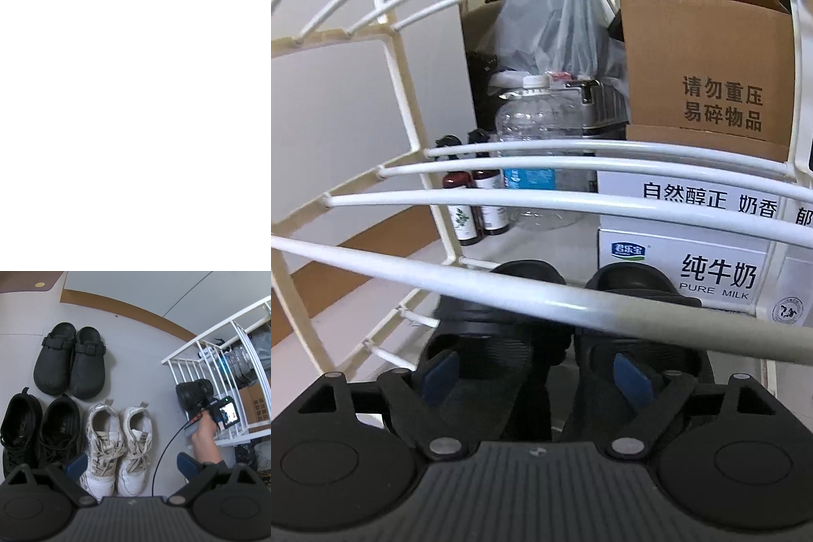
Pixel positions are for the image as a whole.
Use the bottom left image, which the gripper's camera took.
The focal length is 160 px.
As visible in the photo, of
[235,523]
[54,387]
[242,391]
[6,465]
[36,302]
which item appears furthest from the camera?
[242,391]

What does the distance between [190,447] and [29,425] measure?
0.61 meters

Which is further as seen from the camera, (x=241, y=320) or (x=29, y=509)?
(x=241, y=320)

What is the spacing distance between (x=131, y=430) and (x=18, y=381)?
1.298 feet

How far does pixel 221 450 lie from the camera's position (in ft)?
2.45

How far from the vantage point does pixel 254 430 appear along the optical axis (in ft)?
2.21

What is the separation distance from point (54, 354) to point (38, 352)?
0.12 m

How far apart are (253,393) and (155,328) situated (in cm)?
67.0

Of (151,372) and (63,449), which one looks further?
(151,372)

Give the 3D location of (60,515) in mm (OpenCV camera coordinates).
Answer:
(-30, 43, 43)

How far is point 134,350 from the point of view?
63.9cm

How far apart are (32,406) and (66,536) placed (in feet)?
1.20

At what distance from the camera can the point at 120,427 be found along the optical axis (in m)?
0.45

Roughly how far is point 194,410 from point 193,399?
0.166 feet

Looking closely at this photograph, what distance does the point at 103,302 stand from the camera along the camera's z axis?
57.6cm

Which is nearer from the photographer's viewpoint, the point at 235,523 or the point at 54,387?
the point at 235,523

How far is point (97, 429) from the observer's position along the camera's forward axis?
417 millimetres

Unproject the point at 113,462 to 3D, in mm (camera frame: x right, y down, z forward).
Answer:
(-57, 145, 375)

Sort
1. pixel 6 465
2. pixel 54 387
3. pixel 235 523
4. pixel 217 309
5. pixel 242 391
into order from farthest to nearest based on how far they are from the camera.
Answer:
pixel 242 391
pixel 217 309
pixel 54 387
pixel 6 465
pixel 235 523

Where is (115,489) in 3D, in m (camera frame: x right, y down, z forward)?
(-0.064, 0.264, 0.433)

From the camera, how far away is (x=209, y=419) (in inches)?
17.67

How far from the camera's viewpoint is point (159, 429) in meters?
0.58

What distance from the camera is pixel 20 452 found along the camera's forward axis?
25.5cm
